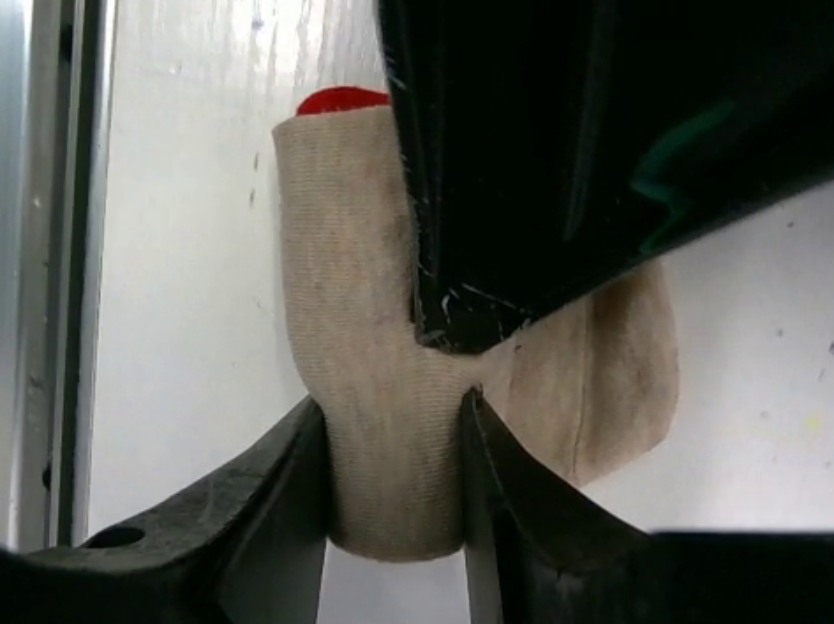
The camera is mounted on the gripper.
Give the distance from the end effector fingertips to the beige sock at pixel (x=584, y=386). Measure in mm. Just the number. 42
